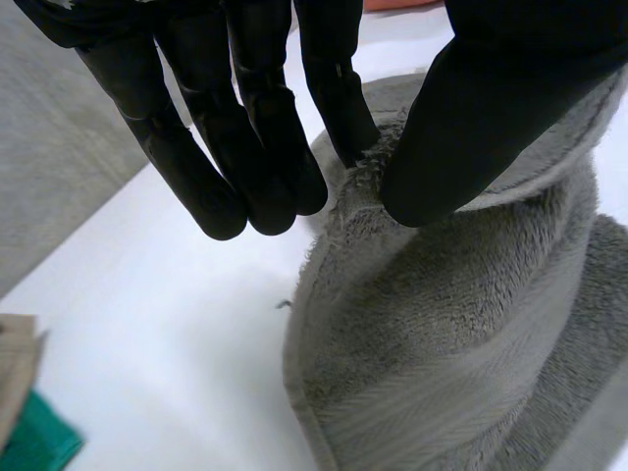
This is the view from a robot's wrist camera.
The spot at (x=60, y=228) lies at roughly 56.6 centimetres from the camera.
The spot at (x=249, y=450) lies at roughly 23.8 centimetres from the camera.
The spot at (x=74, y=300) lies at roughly 43.3 centimetres from the camera.
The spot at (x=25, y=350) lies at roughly 35.7 centimetres from the camera.
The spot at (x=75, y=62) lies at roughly 54.2 centimetres from the camera.
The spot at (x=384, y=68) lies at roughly 49.7 centimetres from the camera.
